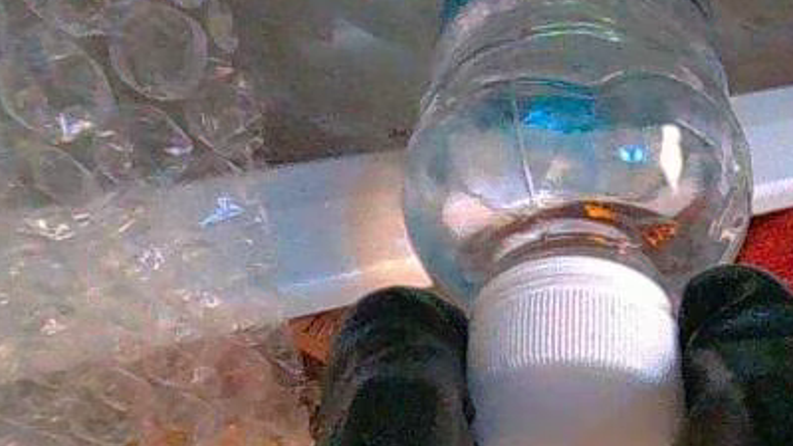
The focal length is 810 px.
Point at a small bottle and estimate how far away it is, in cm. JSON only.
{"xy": [581, 165], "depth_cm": 10.7}
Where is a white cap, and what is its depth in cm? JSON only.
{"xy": [575, 393], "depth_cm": 8.5}
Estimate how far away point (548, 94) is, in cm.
11.6
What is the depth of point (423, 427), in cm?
7.0
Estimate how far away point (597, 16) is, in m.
0.138
